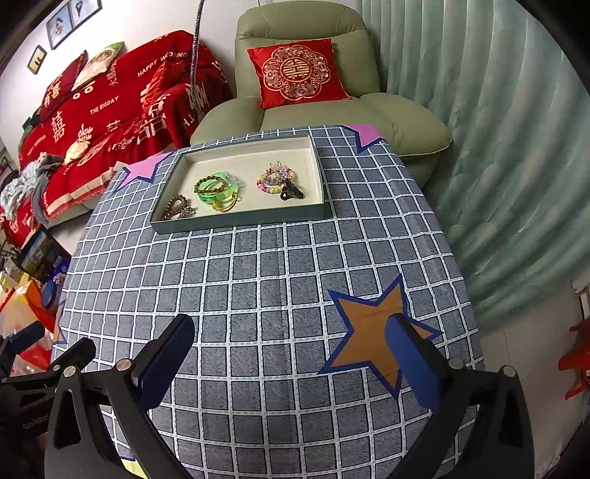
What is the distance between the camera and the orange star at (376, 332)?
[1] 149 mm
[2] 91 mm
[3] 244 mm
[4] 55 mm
3
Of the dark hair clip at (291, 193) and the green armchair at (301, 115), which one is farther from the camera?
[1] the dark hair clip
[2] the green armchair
2
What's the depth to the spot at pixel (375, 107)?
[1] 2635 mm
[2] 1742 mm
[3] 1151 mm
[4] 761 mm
4
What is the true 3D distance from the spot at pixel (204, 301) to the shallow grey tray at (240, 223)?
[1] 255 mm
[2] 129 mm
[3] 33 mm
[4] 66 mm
2
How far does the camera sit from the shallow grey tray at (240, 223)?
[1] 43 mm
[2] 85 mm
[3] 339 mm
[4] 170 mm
3
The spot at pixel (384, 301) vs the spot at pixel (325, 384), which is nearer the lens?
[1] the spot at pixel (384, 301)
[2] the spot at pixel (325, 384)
2
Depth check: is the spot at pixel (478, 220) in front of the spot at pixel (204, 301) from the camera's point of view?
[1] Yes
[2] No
2
